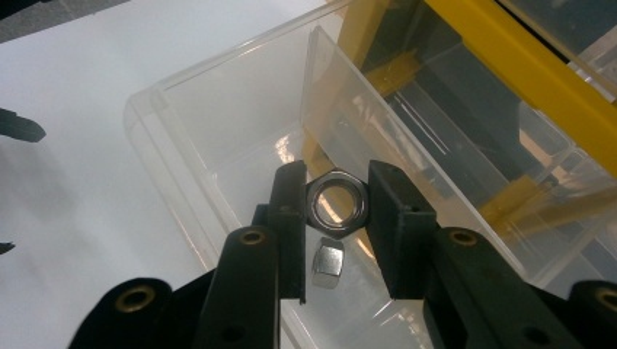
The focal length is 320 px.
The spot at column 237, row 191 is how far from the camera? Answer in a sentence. The camera sees the spot at column 237, row 191 at a depth of 29.4 centimetres.
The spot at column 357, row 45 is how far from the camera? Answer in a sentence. The camera sees the spot at column 357, row 45 at a depth of 16.6 centimetres.
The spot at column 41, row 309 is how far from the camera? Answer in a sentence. The camera sees the spot at column 41, row 309 at a depth of 23.7 centimetres.
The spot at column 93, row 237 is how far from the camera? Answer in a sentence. The camera sees the spot at column 93, row 237 at a depth of 26.1 centimetres.
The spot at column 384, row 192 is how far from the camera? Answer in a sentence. The camera sees the spot at column 384, row 192 at a depth of 8.6 centimetres.
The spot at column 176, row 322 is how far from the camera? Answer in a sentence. The camera sees the spot at column 176, row 322 at a depth of 6.1 centimetres.
